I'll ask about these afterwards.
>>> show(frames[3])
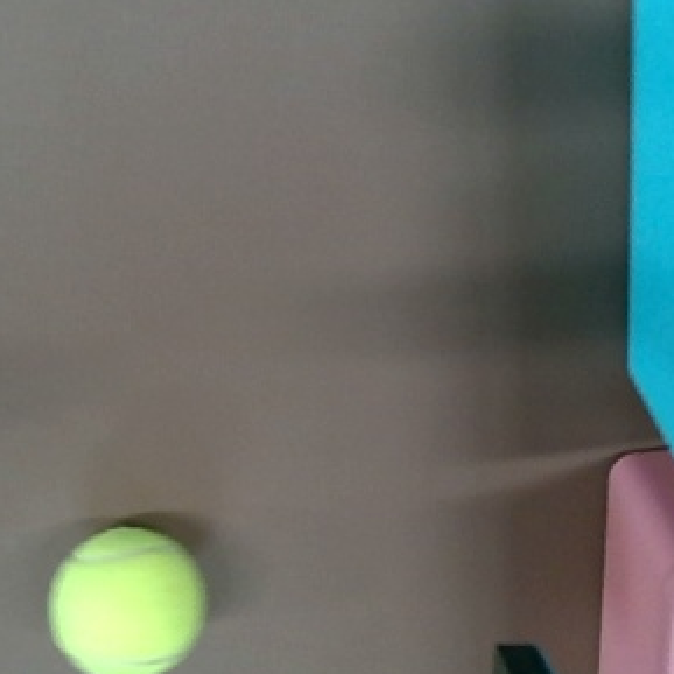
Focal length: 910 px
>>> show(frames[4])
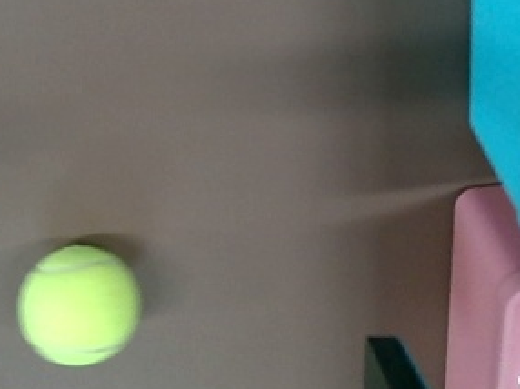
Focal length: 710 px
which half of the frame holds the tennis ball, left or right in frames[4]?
Left
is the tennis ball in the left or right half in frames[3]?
Left
